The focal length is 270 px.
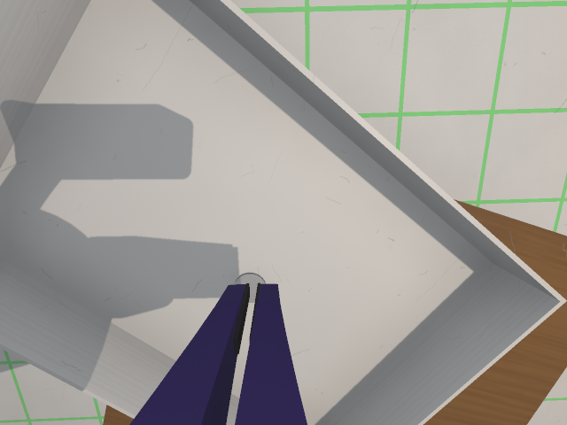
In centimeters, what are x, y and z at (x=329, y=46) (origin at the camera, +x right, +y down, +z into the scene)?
(2.2, -7.9, 13.0)

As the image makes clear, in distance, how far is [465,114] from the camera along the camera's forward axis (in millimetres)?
140

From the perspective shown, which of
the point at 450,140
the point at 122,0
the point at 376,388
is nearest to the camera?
the point at 122,0

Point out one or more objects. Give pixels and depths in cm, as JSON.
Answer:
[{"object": "tray", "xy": [219, 190], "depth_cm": 14.4}, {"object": "coin", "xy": [253, 282], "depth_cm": 15.5}]

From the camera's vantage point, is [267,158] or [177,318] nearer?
[267,158]

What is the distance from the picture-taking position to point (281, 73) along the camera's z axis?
0.387ft

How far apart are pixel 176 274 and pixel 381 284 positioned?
0.12 meters

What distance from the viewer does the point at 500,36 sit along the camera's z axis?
131mm

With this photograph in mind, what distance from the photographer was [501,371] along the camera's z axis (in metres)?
0.18

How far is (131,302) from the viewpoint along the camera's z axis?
15.9 cm

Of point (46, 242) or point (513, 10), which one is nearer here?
point (513, 10)

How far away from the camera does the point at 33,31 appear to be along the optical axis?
0.11 metres

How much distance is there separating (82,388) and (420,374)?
0.17m

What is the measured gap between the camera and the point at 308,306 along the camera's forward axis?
16.2 cm

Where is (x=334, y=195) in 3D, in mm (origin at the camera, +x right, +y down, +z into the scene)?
(27, -9, 145)

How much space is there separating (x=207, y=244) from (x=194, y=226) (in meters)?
0.01

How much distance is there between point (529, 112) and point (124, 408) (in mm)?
250

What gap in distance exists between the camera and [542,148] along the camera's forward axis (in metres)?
0.14
